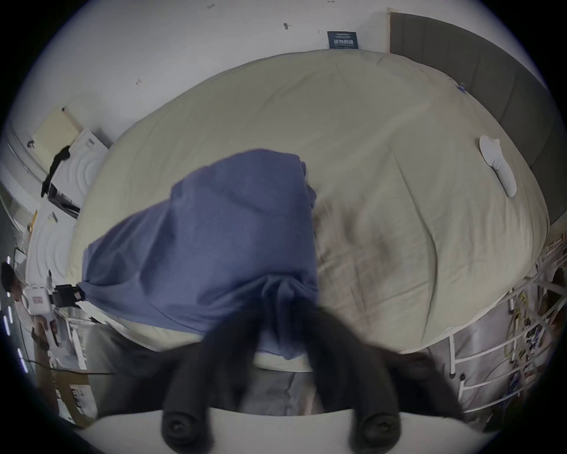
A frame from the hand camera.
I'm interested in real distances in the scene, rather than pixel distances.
measured distance the point at <253, 109> to the point at <335, 306> ... 36.3 cm
the point at <163, 112> camera depth ... 53.4 cm
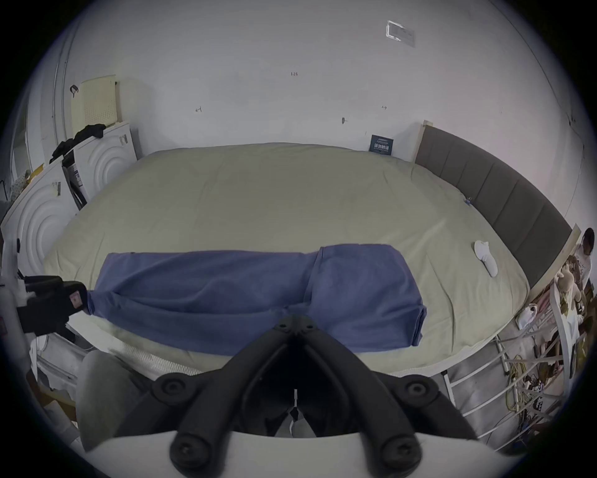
measured distance the point at <256, 188> to the point at <305, 263> ... 32.0 cm
the point at <399, 278> camera depth ... 23.5 cm
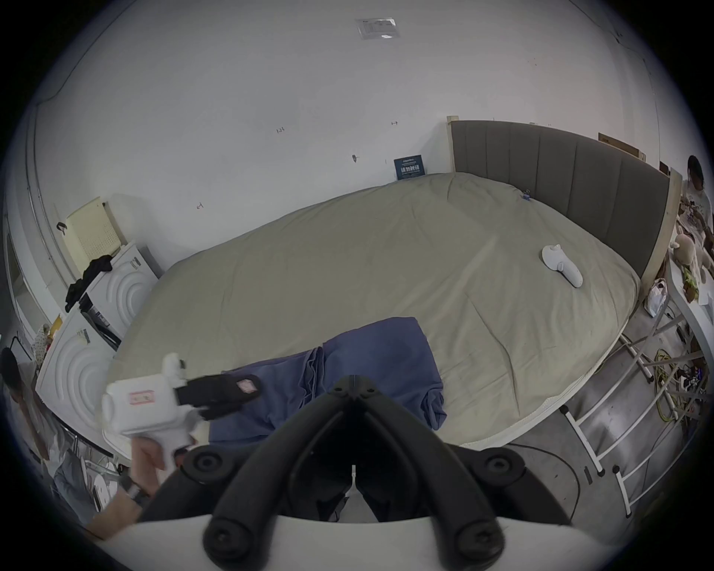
measured distance the point at <523, 309> to the point at <282, 169> ... 120.7 cm
the point at <282, 169> camera depth ... 100.1 cm
